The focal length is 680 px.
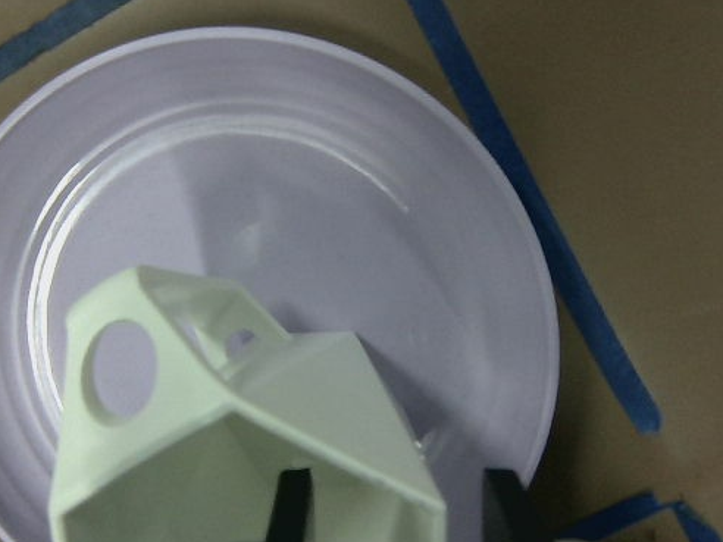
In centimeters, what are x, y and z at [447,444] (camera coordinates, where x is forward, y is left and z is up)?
(23.2, -2.9, -5.9)

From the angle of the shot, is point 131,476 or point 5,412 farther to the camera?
point 5,412

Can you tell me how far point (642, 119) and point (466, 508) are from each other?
5.46 inches

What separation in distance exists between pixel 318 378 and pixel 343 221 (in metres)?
0.07

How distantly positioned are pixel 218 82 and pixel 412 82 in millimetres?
62

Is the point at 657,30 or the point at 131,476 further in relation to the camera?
the point at 657,30

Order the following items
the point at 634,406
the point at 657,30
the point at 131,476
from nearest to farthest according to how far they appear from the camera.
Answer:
the point at 131,476 < the point at 657,30 < the point at 634,406

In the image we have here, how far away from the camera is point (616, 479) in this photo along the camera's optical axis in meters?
0.24

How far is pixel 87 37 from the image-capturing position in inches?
8.67

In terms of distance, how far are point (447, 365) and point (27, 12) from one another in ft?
0.59

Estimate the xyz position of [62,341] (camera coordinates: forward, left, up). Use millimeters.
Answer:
(233, 103, -24)

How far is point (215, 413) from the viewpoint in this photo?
0.13 metres

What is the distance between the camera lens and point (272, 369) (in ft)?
0.51

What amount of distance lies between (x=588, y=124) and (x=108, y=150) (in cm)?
15.6

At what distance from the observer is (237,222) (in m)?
0.23

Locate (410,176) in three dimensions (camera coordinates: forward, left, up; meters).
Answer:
(0.217, -0.016, 0.030)

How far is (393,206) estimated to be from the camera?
222 millimetres

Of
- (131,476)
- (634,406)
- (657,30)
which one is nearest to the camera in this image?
(131,476)

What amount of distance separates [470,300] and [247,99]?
0.10 meters

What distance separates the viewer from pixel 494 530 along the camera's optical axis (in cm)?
14.6

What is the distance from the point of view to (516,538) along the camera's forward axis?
0.415 feet

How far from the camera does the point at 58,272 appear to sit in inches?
9.05

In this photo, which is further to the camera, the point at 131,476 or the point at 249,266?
the point at 249,266
